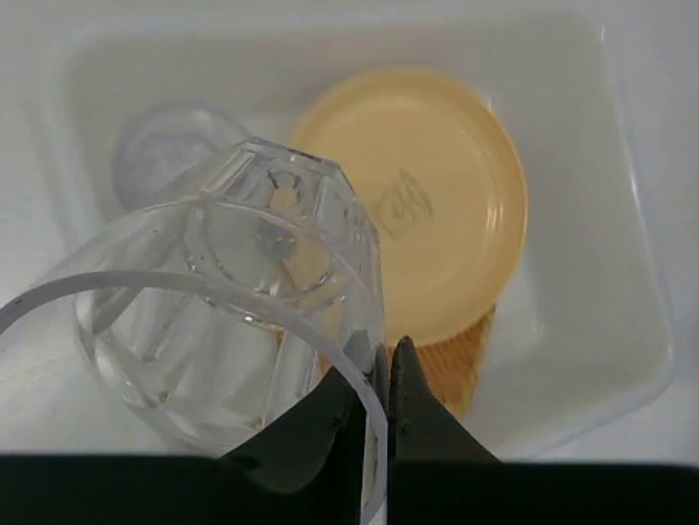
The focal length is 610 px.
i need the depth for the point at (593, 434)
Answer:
The image puts the point at (593, 434) at a depth of 56.9 centimetres.
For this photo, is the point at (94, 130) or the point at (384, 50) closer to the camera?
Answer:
For the point at (94, 130) versus the point at (384, 50), closer to the camera is the point at (94, 130).
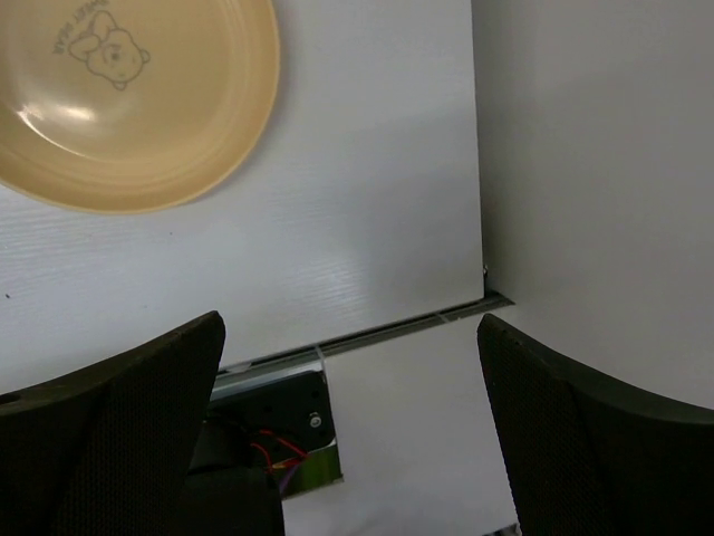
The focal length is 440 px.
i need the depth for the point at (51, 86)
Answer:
The image puts the point at (51, 86) at a depth of 25.7 centimetres.
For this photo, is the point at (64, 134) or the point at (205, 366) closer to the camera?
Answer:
For the point at (64, 134) versus the point at (205, 366), closer to the camera is the point at (205, 366).
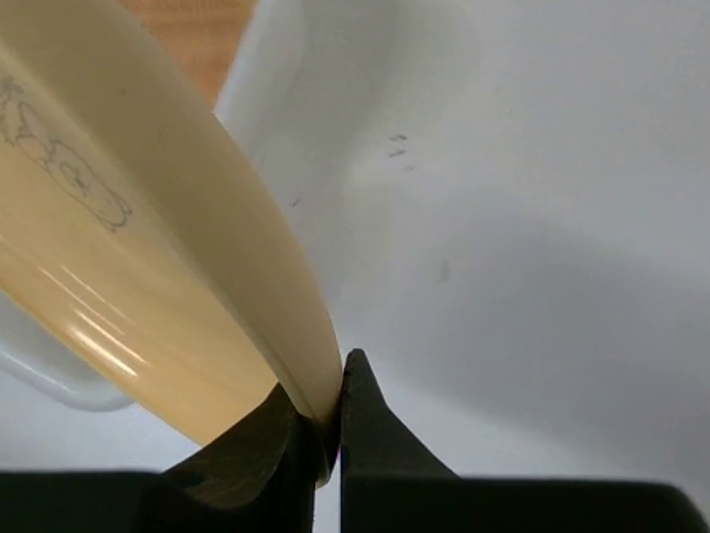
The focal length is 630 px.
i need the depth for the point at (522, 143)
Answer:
The image puts the point at (522, 143) at a depth of 41.9 centimetres.
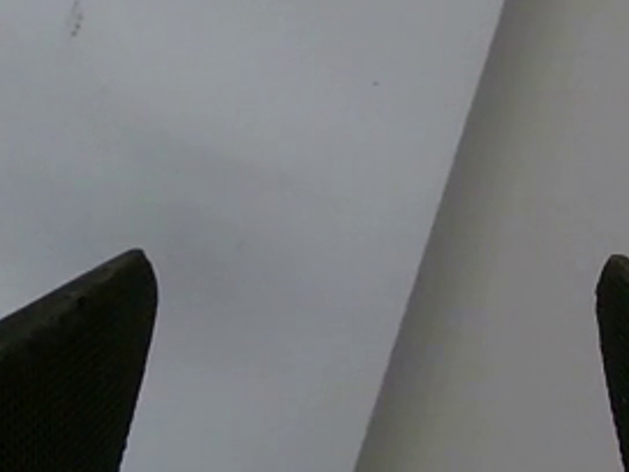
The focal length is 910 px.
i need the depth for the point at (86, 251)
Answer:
The image puts the point at (86, 251) at a depth of 40.3 centimetres.
